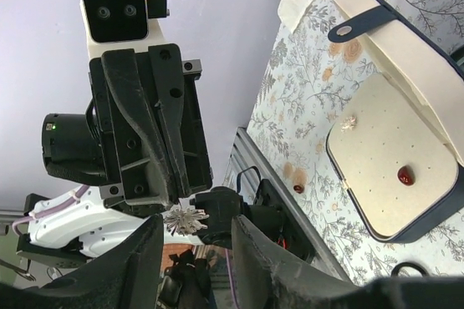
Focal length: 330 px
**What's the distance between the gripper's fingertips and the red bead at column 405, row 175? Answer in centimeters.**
22.8 centimeters

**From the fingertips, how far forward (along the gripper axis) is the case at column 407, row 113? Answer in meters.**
0.154 meters

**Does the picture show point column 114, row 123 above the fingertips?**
yes

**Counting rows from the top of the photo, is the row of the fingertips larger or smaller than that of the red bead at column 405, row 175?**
larger

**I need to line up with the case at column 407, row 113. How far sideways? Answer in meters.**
right by 0.188 meters

